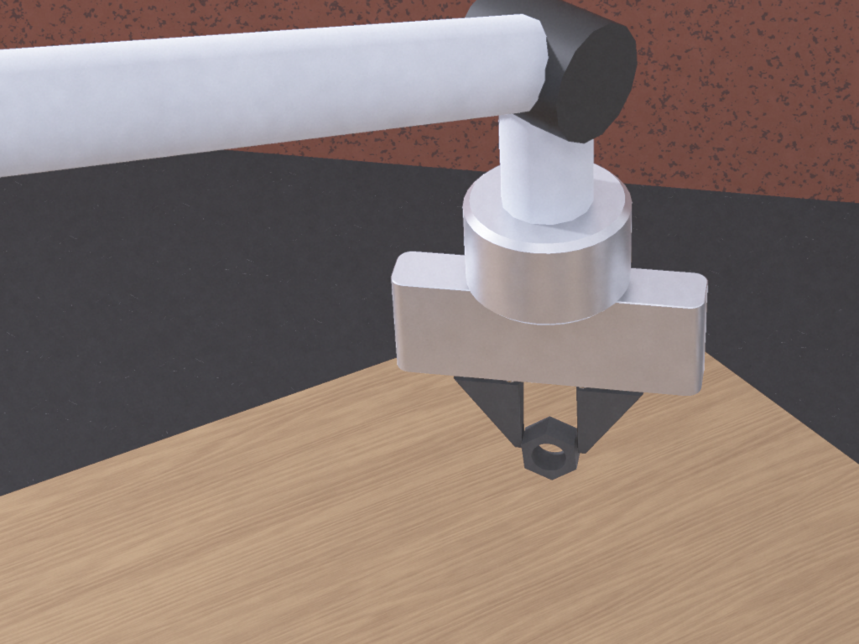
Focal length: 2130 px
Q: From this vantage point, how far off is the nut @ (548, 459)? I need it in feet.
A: roughly 3.4 feet
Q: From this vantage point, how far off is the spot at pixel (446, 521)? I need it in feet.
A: roughly 4.5 feet
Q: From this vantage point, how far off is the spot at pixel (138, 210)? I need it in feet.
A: roughly 9.9 feet
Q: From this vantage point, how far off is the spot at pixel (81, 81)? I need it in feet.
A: roughly 2.2 feet
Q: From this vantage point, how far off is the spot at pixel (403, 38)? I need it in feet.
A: roughly 2.7 feet
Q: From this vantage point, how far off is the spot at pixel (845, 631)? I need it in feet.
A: roughly 4.3 feet
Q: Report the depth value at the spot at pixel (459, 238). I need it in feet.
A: roughly 9.8 feet
